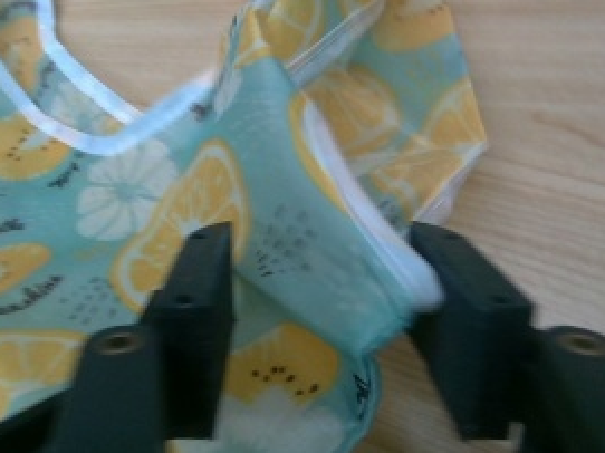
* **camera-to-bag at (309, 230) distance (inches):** 4
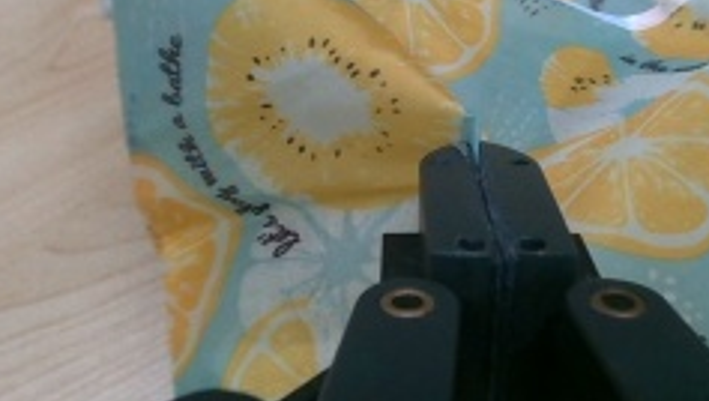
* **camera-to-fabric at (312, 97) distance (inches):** 5
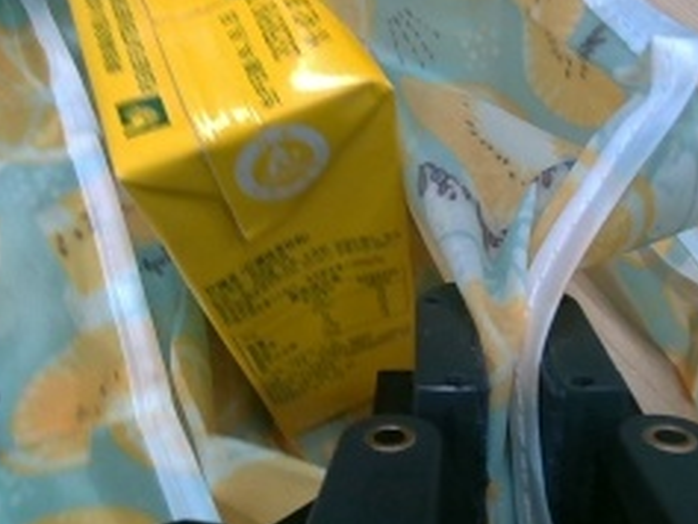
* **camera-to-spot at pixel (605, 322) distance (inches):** 7
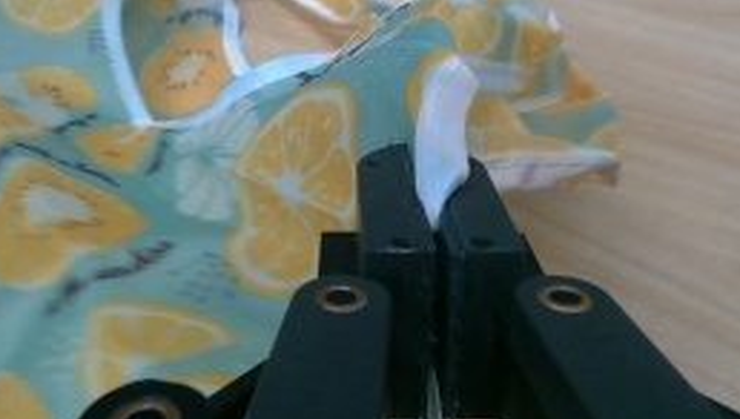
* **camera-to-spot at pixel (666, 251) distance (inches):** 8
